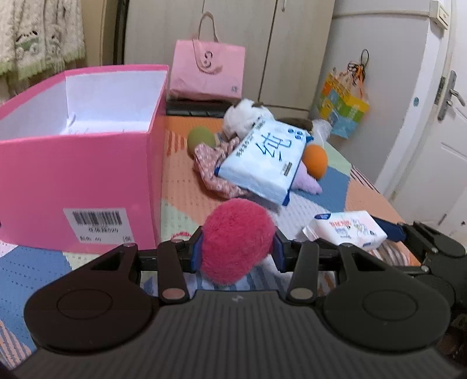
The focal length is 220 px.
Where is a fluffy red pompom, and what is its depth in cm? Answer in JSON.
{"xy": [238, 240], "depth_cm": 12.6}
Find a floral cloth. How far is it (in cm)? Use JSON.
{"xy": [210, 172], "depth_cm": 22.6}
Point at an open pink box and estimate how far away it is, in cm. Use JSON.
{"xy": [81, 163], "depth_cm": 10.1}
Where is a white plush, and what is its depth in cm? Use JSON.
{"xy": [243, 115], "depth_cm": 31.5}
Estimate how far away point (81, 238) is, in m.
0.133
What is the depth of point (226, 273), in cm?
12.7
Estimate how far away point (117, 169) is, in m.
0.110
